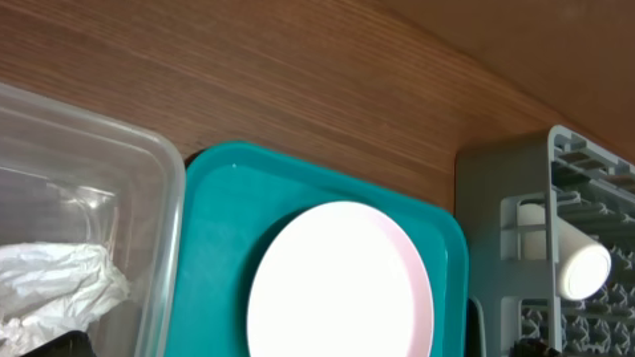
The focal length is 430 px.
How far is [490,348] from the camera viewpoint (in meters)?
0.402

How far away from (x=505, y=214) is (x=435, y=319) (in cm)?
12.5

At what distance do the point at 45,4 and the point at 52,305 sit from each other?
0.675ft

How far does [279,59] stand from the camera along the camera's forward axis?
0.384 metres

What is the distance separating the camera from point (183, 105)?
0.326 meters

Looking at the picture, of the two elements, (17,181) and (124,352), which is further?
(17,181)

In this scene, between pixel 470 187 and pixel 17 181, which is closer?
pixel 17 181

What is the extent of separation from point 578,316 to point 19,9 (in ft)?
2.088

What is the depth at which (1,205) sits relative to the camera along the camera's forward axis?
24.6 cm

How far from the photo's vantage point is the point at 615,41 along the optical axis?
48.7 centimetres

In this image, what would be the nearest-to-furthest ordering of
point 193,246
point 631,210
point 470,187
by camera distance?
point 193,246, point 470,187, point 631,210

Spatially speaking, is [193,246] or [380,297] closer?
[193,246]

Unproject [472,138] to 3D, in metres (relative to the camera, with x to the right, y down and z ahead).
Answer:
(0.183, -0.047, 0.521)

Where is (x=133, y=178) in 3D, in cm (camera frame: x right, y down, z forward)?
(-10.6, 0.0, 24.5)

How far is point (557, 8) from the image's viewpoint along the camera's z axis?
1.486 feet

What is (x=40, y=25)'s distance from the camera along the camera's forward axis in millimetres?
283

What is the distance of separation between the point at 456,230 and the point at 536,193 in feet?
0.266

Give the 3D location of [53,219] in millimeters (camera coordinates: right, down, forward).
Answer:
(-163, 25, 259)

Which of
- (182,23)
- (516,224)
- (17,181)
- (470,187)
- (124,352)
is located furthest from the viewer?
(470,187)

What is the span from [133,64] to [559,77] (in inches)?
20.04

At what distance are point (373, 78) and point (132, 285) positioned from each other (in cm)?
31.3

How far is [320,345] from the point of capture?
344mm

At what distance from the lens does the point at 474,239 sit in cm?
44.7
